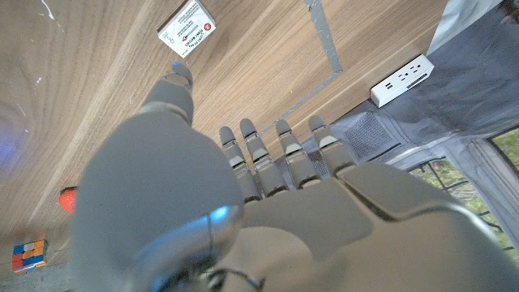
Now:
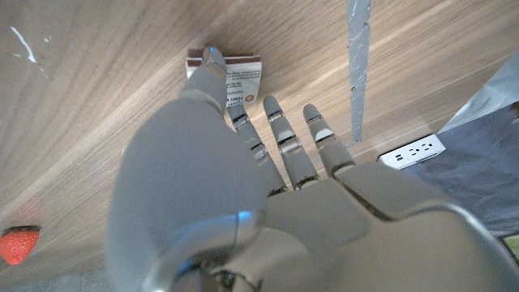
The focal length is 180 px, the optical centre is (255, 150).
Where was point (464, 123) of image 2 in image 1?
[455, 36]
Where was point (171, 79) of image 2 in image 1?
[149, 21]
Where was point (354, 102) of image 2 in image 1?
[318, 24]
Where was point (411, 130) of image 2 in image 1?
[394, 53]
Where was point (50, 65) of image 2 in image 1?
[63, 20]
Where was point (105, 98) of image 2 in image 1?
[105, 47]
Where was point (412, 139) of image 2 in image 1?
[400, 63]
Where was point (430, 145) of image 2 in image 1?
[418, 66]
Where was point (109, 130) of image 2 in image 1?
[115, 79]
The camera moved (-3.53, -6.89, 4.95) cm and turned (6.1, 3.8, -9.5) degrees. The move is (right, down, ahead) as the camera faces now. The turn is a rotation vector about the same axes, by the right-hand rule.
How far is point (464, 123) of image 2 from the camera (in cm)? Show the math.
Same point in image 1: (455, 36)
Lens distortion: small, but non-square pixels can throw off triangulation
Depth by eye ≈ 48.8 cm
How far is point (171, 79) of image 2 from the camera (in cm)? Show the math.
Same point in image 1: (149, 21)
Lens distortion: small, but non-square pixels can throw off triangulation
Depth by eye ≈ 14.6 cm
